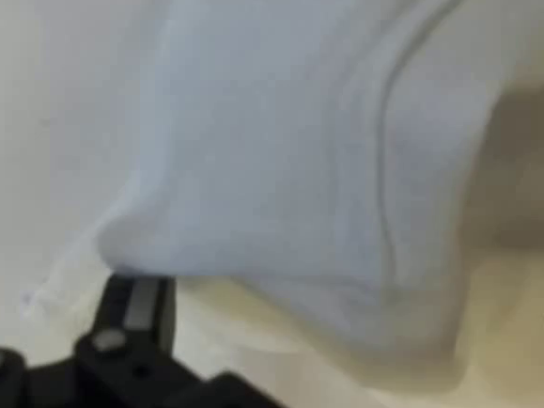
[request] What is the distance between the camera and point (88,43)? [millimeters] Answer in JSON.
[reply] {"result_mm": 168}
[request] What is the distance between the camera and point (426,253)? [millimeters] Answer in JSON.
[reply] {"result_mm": 146}
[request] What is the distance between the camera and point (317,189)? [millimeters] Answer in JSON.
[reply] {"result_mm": 149}
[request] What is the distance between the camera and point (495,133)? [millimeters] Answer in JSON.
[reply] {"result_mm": 150}
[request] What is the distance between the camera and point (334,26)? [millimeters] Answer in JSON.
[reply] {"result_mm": 145}
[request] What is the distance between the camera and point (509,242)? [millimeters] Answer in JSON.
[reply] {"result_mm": 162}
